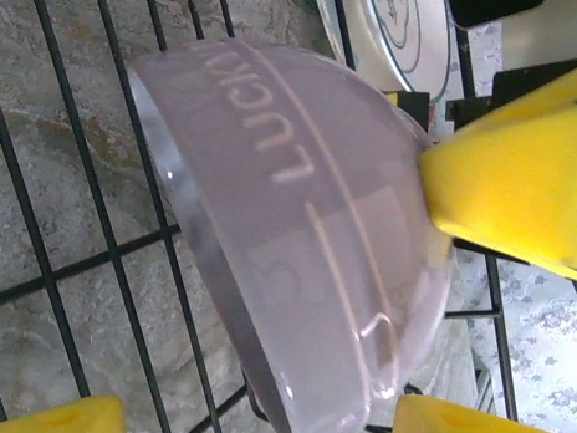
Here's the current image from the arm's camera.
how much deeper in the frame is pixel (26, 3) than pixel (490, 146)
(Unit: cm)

6.8 centimetres

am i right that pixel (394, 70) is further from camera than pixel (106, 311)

Yep

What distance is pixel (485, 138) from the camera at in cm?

10.4 centimetres

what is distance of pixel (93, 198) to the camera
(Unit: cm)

18.7 centimetres

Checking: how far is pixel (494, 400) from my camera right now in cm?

72.2 centimetres

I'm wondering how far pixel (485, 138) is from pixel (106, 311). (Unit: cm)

14.9 centimetres

